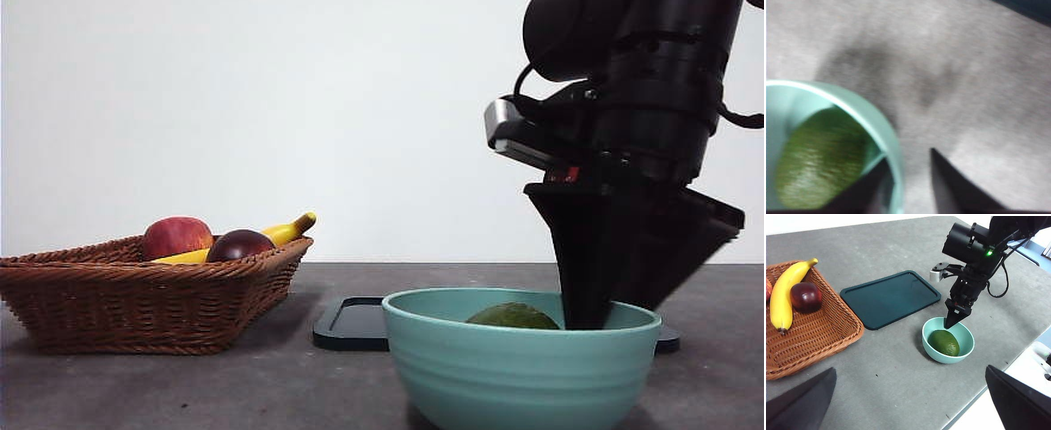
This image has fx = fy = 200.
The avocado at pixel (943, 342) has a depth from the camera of 17.4 in.
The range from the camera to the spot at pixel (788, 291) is 18.0 in.
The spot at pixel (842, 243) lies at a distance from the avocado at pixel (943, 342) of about 21.5 in.
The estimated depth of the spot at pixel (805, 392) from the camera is 3.6 in.
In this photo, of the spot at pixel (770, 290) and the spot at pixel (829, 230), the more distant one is the spot at pixel (829, 230).
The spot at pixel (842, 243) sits 29.0 in from the camera.
